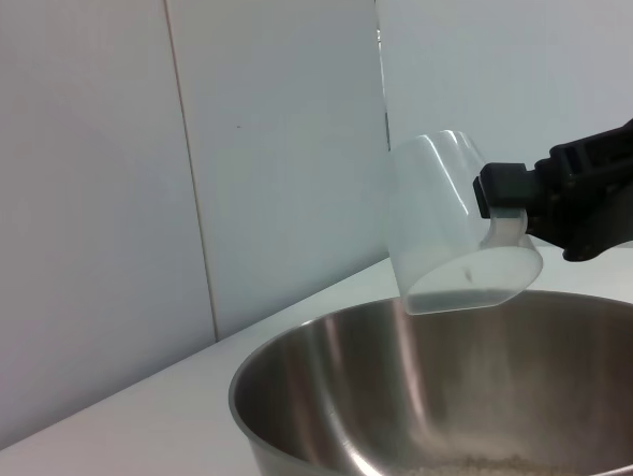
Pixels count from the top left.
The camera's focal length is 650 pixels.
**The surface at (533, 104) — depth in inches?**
31.5 inches.

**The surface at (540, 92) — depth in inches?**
31.2 inches.

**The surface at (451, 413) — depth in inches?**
15.6 inches.

